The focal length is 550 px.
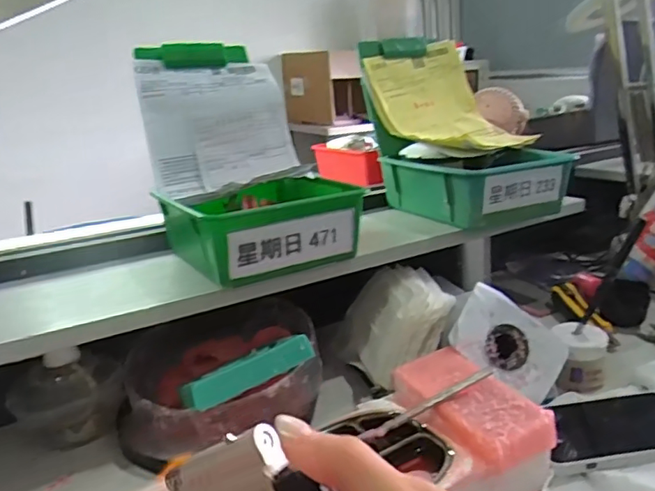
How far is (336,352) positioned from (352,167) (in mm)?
295

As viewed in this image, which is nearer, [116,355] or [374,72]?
[116,355]

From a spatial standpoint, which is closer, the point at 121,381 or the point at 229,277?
the point at 229,277

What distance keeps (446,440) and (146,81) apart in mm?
447

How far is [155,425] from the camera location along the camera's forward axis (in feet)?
1.531

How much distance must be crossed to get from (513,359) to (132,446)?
0.337 metres

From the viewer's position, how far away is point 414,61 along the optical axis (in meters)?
0.759

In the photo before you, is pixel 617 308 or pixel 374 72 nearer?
pixel 617 308

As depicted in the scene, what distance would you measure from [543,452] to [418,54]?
0.552 metres

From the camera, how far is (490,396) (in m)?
0.414

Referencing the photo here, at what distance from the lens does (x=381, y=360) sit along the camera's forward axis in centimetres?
54.0

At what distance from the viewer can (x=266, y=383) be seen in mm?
463

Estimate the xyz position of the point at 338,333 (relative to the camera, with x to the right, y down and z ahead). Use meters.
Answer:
(0.013, 0.101, 0.632)

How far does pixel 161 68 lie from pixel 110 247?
19.6 cm

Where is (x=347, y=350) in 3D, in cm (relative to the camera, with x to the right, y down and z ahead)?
(2.1, 11.4, 59.9)

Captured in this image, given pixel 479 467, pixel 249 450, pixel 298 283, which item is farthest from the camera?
pixel 298 283

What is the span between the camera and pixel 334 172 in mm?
828

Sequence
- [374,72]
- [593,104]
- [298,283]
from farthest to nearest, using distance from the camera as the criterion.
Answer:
[593,104] > [374,72] > [298,283]

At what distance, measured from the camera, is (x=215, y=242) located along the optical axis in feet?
1.463

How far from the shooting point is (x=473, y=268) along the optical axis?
698 millimetres

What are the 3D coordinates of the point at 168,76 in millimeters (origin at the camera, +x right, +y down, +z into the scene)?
(-168, -179, 588)

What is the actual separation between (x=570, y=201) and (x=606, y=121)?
1.282 ft

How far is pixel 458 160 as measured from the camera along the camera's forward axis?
2.189ft
